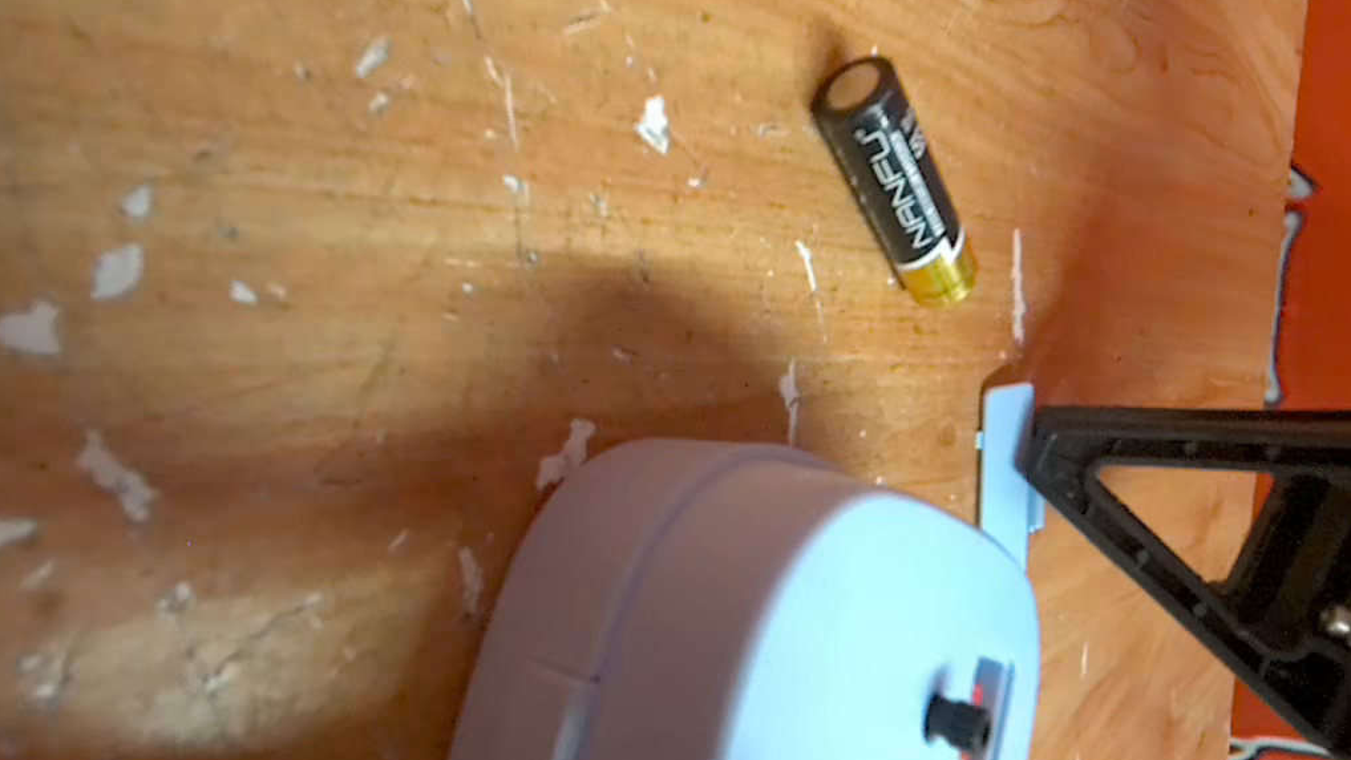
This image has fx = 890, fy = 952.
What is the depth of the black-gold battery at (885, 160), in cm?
17.0
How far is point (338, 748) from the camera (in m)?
0.098
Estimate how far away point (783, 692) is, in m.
0.091
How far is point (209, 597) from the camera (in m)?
0.086
